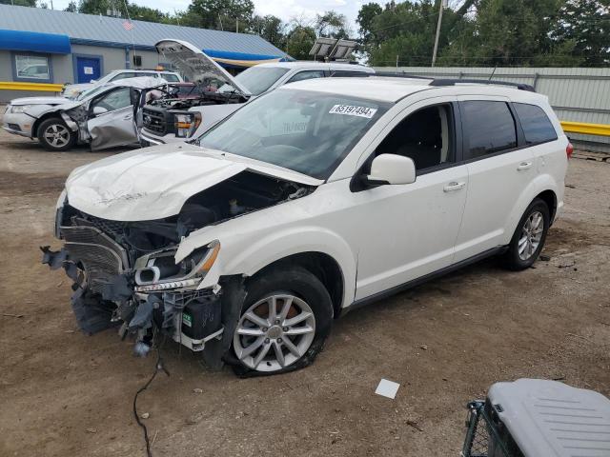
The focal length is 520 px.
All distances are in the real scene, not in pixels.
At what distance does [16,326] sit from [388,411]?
9.15 ft

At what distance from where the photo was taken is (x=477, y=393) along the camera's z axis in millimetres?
3383

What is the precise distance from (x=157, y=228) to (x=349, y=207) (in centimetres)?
125

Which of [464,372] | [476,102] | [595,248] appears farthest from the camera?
[595,248]

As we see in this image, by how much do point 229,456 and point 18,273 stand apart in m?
3.23

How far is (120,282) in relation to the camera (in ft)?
9.75

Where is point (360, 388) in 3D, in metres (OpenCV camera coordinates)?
(0.36, 1.03, 3.34)

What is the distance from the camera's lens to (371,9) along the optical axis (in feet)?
252

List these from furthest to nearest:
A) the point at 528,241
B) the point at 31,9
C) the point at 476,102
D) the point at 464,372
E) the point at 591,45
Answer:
the point at 591,45
the point at 31,9
the point at 528,241
the point at 476,102
the point at 464,372

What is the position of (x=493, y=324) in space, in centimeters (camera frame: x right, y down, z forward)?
(158, 80, 435)

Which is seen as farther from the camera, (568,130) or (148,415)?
(568,130)

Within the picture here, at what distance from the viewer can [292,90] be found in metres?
4.54

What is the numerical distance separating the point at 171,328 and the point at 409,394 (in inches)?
61.4

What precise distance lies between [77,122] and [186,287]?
1025 centimetres

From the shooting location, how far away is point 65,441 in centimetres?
275

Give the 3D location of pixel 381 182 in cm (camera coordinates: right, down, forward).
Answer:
(52, -31, 349)

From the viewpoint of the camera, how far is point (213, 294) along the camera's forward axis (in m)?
2.88

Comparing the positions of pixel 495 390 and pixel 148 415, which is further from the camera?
pixel 148 415

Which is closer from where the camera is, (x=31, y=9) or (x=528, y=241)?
(x=528, y=241)

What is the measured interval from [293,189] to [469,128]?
1.82m

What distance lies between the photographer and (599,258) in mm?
6051

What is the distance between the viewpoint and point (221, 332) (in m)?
2.98

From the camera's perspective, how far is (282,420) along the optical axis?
299 cm
